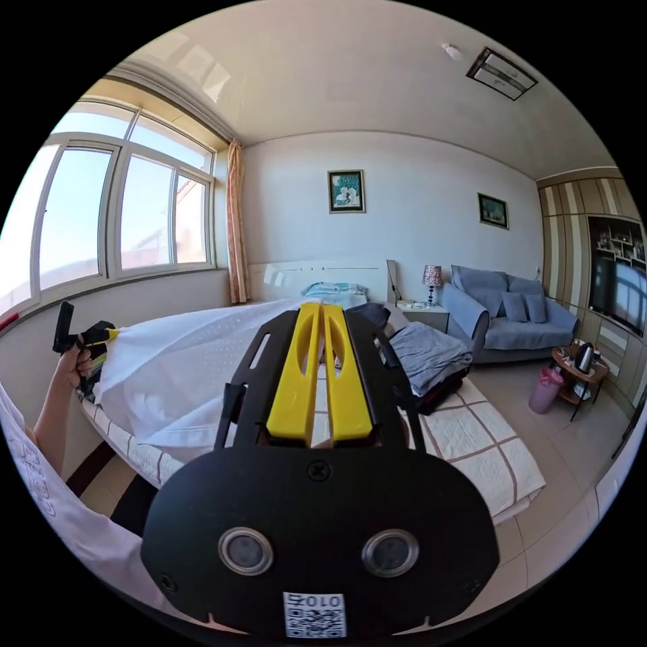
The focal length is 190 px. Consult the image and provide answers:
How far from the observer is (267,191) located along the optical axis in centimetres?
197.2

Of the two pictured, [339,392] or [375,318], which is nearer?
[339,392]

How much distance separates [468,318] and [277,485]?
1.948 meters

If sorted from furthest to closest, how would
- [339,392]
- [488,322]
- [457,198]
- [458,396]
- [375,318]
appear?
[457,198], [488,322], [375,318], [458,396], [339,392]

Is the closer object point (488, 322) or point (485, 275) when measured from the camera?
point (488, 322)

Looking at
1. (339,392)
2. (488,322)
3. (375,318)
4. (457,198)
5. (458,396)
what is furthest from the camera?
(457,198)

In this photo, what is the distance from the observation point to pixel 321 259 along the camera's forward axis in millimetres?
2199

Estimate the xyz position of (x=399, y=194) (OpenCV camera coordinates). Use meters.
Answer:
(0.887, -1.614, 1.803)

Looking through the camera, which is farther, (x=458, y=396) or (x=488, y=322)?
(x=488, y=322)

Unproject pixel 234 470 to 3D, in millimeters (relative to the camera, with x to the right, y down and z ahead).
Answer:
(-26, 41, 43)

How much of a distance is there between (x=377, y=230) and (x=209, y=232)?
208.7 centimetres

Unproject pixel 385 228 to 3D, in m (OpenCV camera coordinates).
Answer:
(0.710, -1.201, 1.971)

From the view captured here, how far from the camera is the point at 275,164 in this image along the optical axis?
6.037 feet

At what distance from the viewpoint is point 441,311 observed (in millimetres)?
1864

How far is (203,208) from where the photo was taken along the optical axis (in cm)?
178.3

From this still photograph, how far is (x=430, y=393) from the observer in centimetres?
49.2

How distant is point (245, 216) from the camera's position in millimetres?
2102

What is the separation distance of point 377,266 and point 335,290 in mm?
635

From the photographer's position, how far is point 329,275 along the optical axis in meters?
2.219

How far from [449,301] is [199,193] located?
324.7cm

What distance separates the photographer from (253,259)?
2.291 meters

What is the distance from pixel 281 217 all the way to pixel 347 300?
1369 millimetres

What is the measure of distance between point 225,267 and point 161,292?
3.426ft
